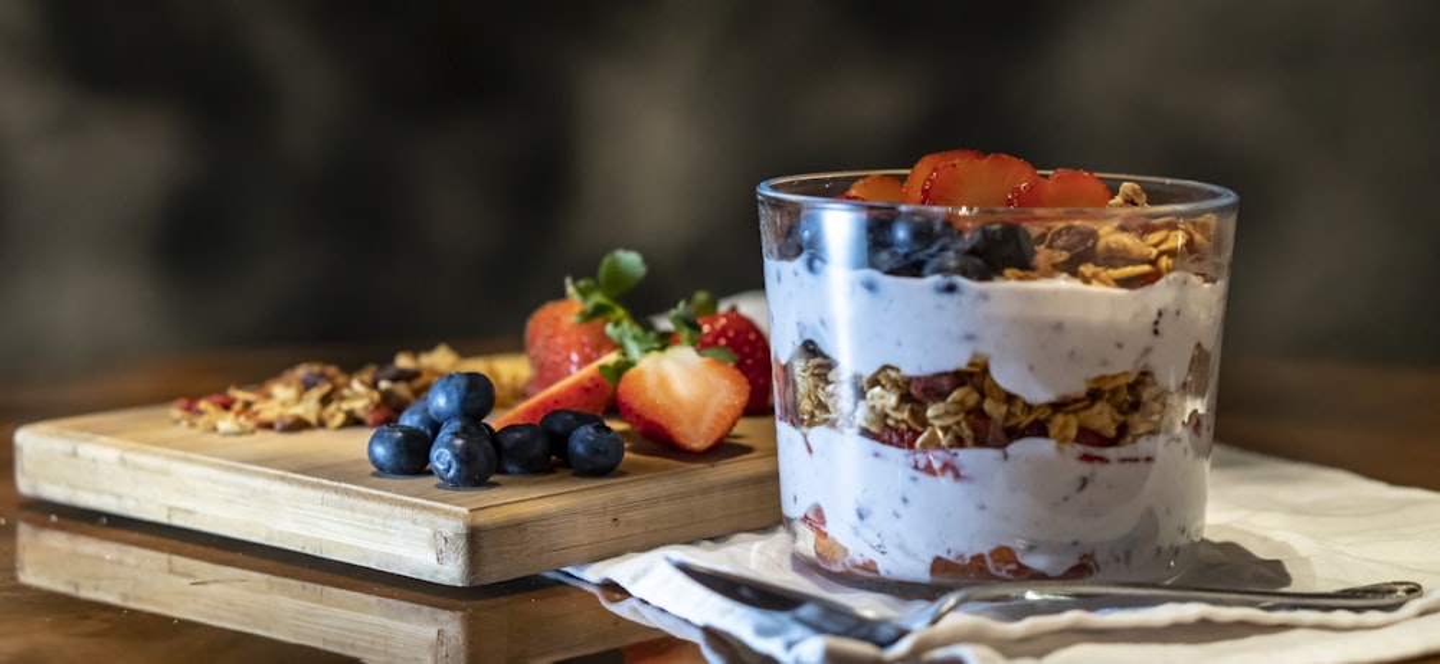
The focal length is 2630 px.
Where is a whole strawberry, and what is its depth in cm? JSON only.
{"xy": [579, 321], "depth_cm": 66.7}
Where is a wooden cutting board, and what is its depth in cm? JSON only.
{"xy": [395, 509], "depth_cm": 55.2}
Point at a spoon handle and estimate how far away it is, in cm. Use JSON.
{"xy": [1188, 594], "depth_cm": 50.1}
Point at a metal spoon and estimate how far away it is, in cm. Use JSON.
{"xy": [1027, 592], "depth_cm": 50.2}
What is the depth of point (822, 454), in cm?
52.9
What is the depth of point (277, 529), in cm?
57.5
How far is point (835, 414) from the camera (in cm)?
52.4
